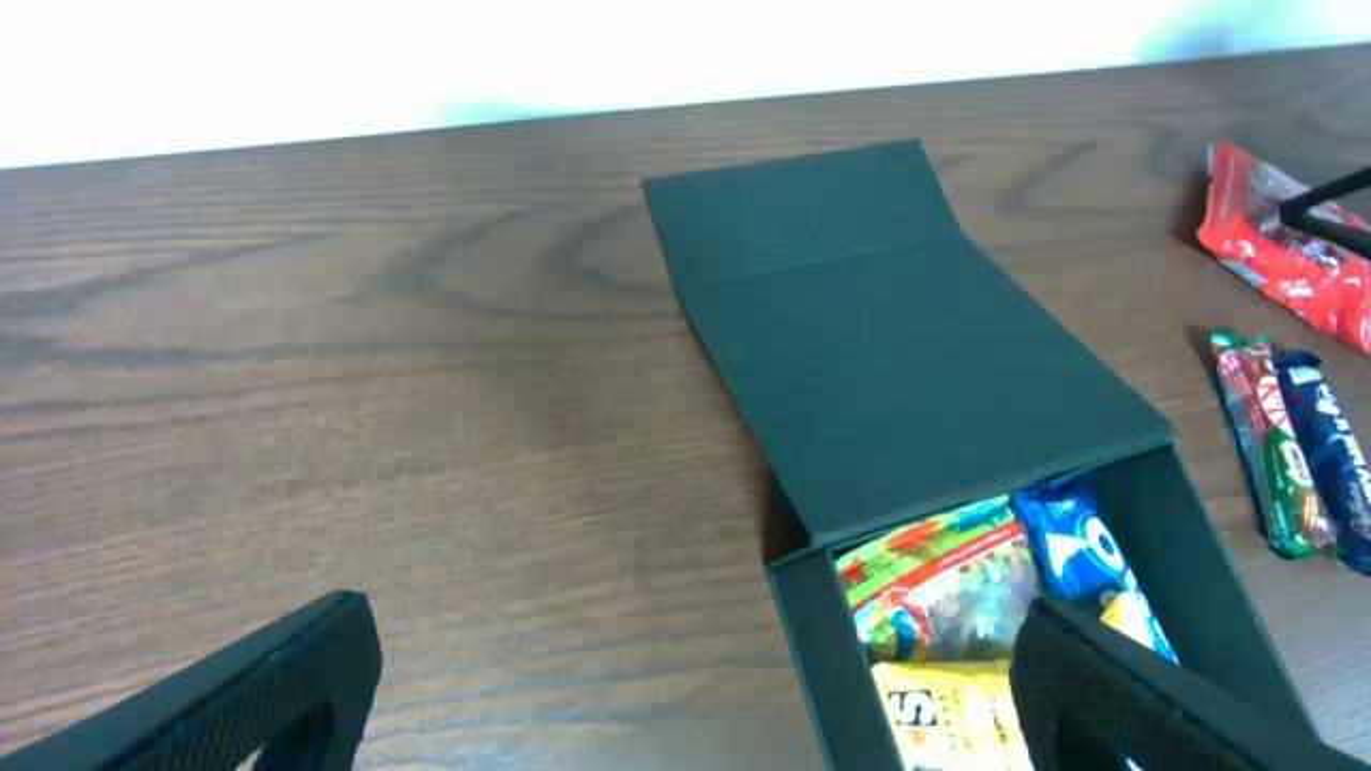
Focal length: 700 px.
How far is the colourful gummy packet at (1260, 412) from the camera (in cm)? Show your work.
True size ≈ 13.7 cm
Endpoints: (1235, 336), (1307, 554)
Size in pixels = sqrt((1307 - 1235)^2 + (554 - 336)^2) = 230 px
Distance = focal length * true size / size in pixels = 700 * 13.7 / 230 = 41.7 cm
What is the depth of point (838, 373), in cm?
36.1
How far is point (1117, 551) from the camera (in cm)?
35.8
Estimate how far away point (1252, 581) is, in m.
0.412
